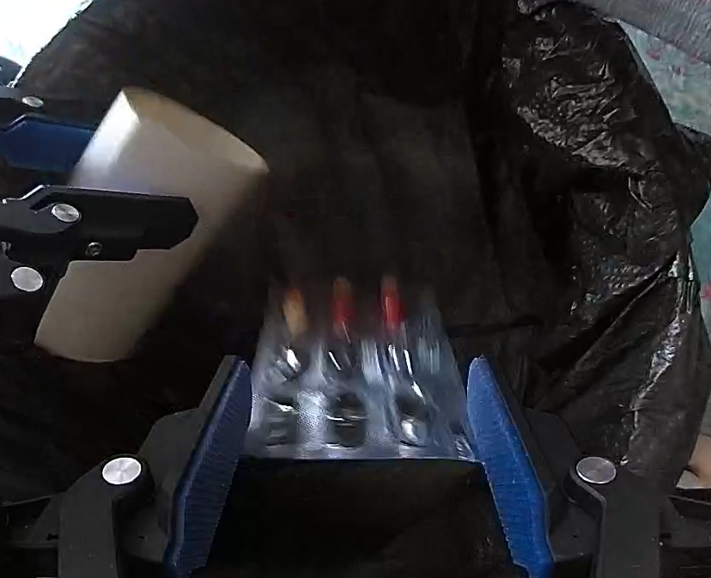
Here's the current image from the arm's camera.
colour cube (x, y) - no colour cube visible
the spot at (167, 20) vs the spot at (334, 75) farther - the spot at (334, 75)
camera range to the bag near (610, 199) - 111 mm
